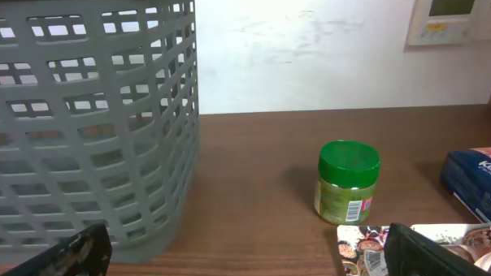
Distance from the claw tips to the green-lidded jar is estimated at 0.214 metres.
The remaining forward travel before the fingers are even with the printed snack packet is 0.099 metres.
The sideways and vertical offset from the gripper's axis to the printed snack packet is 0.189 metres to the right and 0.101 metres down.
The remaining forward travel before the fingers are even with the blue tissue pack is 0.200 metres.
The horizontal offset in the image from the tool tip to the blue tissue pack is 0.270 metres to the right.
